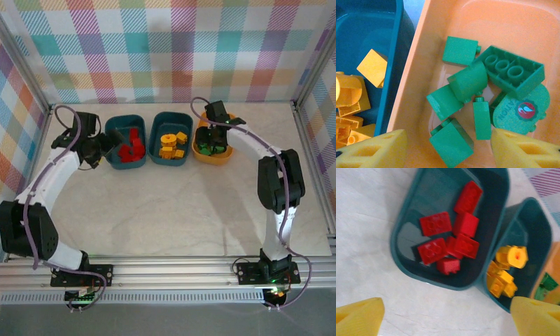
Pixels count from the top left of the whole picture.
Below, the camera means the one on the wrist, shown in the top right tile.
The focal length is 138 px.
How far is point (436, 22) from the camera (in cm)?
14.1
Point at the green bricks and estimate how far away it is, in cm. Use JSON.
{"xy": [469, 82], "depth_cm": 13.3}
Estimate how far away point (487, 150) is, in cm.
16.6
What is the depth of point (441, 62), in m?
0.17
